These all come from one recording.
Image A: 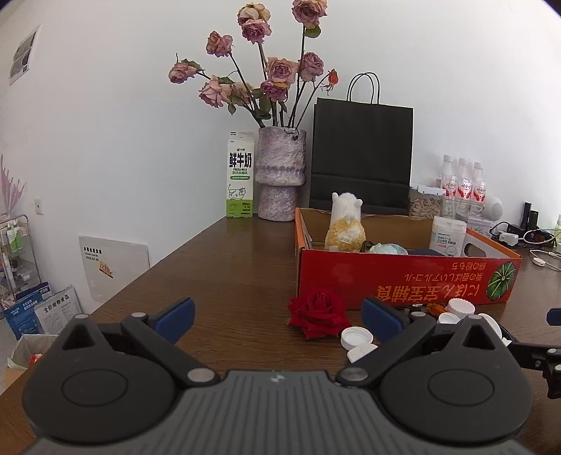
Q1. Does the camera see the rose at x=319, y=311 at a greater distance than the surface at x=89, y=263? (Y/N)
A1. N

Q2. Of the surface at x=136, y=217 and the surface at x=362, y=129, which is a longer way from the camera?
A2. The surface at x=136, y=217 sits farther back.

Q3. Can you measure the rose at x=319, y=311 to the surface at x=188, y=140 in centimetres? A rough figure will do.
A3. The distance is about 72 cm.

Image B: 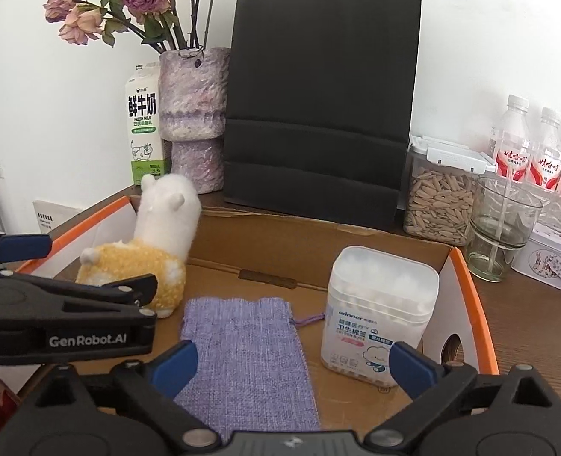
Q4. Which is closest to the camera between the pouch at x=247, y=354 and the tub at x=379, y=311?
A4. It looks like the tub is nearer.

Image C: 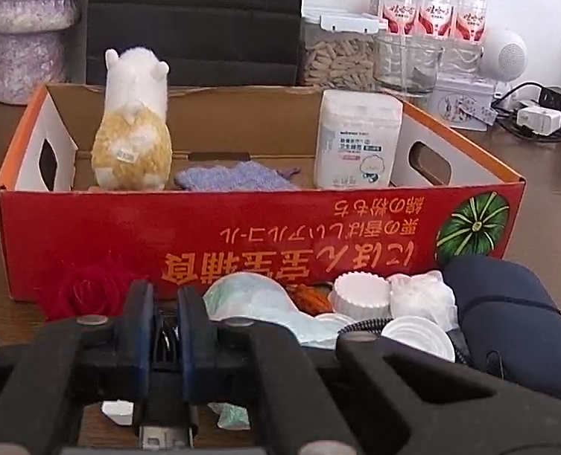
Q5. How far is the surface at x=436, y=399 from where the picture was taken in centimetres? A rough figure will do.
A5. The surface at x=436, y=399 sits about 9 cm away.

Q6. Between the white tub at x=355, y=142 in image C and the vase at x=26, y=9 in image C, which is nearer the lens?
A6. The white tub sits closer.

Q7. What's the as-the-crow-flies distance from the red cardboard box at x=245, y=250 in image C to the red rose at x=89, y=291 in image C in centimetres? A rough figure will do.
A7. I'd say 9 cm.

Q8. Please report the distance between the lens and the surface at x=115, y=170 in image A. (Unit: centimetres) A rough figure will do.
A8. The camera is 82 cm from the surface at x=115, y=170 in image A.

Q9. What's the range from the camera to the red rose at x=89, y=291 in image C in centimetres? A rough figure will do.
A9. It's roughly 26 cm from the lens.

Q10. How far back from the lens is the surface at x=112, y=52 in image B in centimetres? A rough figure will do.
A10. The camera is 58 cm from the surface at x=112, y=52 in image B.

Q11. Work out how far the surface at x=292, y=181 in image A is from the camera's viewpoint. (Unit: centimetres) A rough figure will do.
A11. Somewhere near 64 cm.

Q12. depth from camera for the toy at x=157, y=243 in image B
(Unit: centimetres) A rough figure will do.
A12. Around 24 cm.

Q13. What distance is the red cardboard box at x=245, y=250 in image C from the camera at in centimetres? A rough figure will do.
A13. 30 cm from the camera.

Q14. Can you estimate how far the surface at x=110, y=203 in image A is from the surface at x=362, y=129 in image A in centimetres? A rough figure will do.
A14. Just about 91 cm.

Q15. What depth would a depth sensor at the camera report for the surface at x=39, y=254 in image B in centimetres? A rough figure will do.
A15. Roughly 19 cm.

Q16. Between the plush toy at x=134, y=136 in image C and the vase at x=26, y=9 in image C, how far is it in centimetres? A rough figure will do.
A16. Roughly 33 cm in a straight line.

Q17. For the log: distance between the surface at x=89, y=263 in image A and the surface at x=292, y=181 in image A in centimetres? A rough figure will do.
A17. That's roughly 98 cm.

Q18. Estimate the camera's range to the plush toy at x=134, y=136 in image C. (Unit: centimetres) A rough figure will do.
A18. I'd estimate 35 cm.

